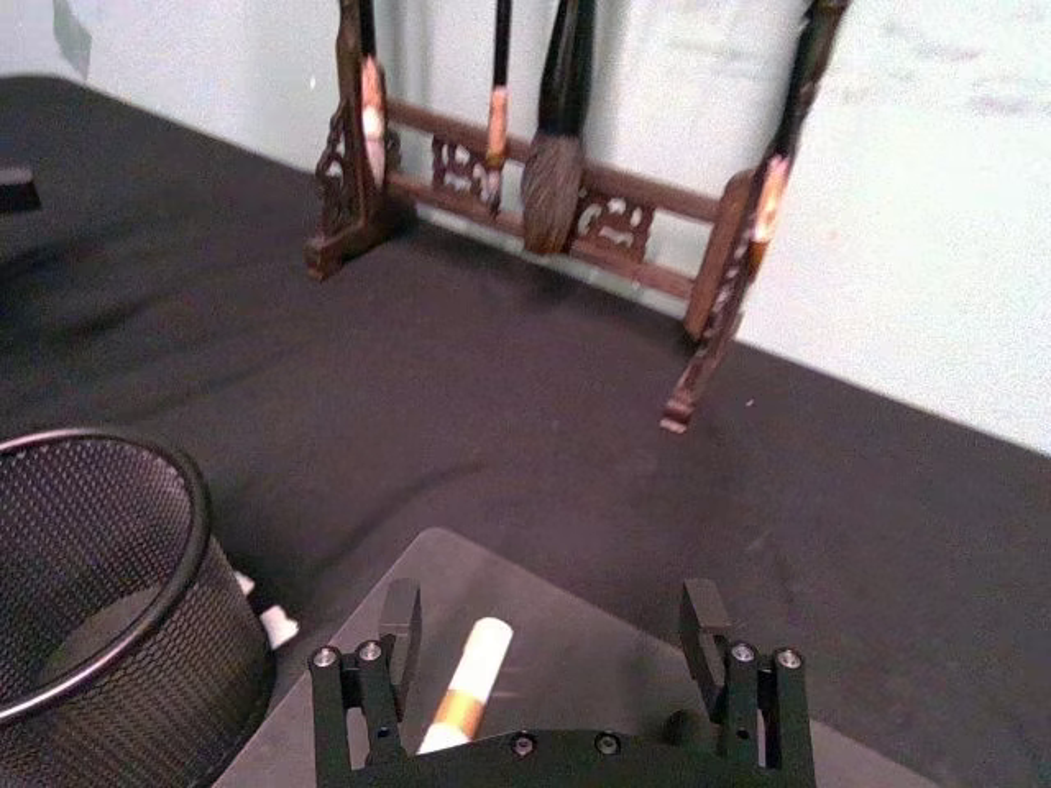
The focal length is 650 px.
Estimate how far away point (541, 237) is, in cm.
34.5
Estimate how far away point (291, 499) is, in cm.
29.9
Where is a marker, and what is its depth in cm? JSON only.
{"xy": [463, 687], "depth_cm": 22.6}
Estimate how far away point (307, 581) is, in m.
0.269
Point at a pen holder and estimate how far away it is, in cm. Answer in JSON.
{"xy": [104, 567], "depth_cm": 23.4}
